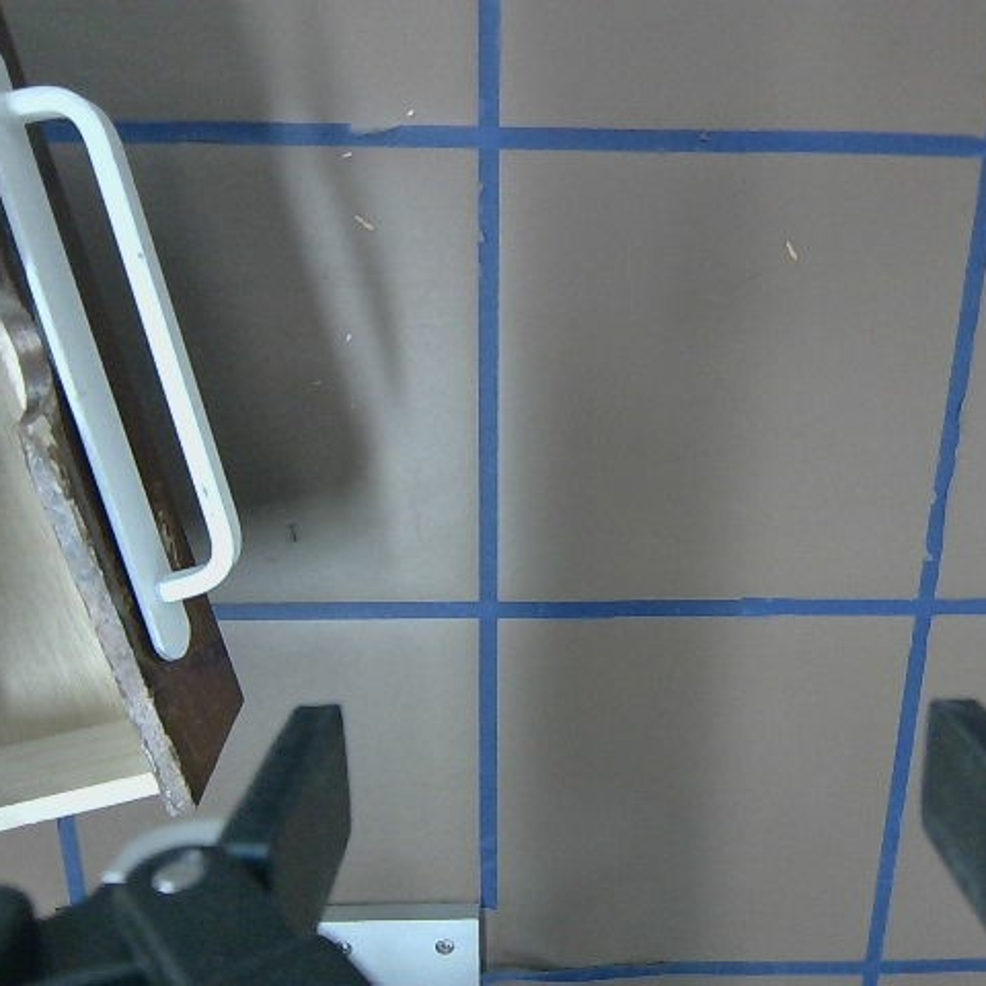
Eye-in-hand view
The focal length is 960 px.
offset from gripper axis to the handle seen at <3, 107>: left: 18 cm, up: 12 cm
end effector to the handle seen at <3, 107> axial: 15 cm
